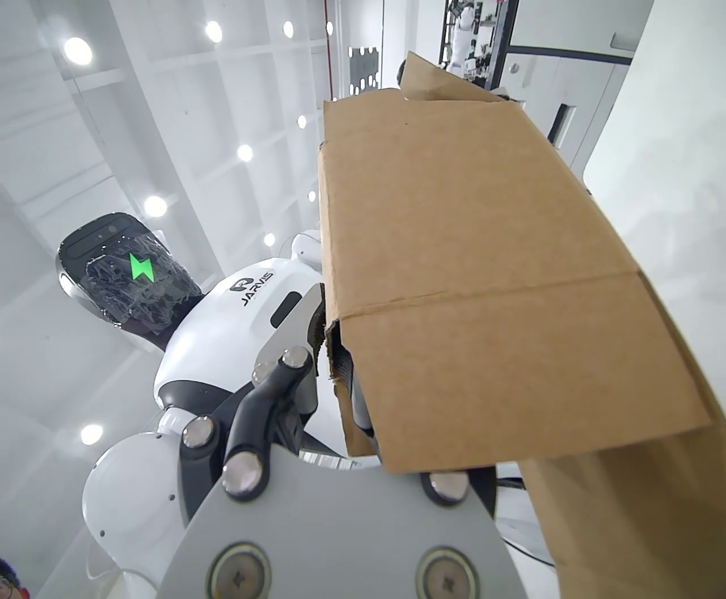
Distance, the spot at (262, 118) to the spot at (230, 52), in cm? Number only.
110
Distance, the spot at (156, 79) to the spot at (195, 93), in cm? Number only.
69
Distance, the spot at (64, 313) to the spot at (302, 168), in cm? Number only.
502
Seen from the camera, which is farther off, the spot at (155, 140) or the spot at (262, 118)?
spot at (262, 118)
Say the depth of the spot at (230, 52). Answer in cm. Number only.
402
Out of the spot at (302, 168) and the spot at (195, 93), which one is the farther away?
spot at (302, 168)
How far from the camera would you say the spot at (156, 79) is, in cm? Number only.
304
